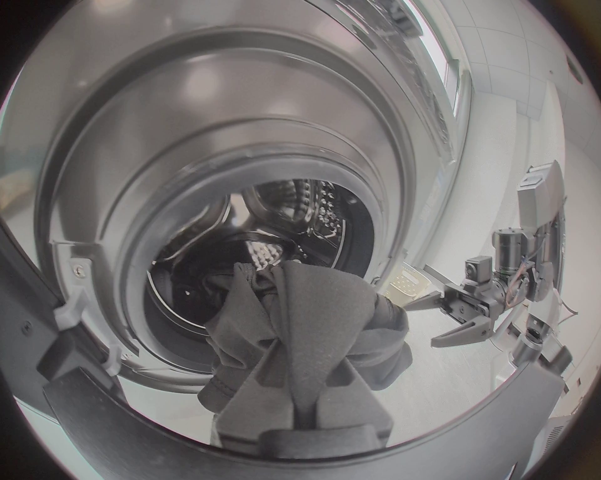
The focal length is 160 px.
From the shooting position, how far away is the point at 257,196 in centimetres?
40.7

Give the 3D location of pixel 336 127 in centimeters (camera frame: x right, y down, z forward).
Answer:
(2.7, -8.1, 10.2)

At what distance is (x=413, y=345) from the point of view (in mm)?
699

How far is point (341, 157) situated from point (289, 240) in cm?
41.8

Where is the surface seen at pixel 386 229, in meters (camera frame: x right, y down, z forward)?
(0.125, -0.014, 0.216)

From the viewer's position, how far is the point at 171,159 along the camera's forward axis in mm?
65

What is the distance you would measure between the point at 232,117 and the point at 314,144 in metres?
0.056

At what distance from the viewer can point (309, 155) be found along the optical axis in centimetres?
10.2

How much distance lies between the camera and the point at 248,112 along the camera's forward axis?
2.85 inches

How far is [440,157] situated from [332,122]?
23.6cm

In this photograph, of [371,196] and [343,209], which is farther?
[343,209]

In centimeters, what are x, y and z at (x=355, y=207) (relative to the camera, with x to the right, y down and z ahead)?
(6.6, -3.8, 18.4)

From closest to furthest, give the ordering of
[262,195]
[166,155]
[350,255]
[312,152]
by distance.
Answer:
[166,155] < [312,152] < [350,255] < [262,195]

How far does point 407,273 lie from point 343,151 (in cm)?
96.1

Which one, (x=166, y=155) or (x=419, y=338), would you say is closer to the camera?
(x=166, y=155)

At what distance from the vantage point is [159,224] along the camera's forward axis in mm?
74

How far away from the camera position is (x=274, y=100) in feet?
0.244

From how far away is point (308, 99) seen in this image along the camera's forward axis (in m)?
0.082

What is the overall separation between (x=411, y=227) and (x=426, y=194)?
0.065m

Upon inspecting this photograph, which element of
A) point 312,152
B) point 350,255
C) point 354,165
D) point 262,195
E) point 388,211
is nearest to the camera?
point 312,152

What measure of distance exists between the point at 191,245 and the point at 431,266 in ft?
8.387

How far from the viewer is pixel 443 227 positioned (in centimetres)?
166.8

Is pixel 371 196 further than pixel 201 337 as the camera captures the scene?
No
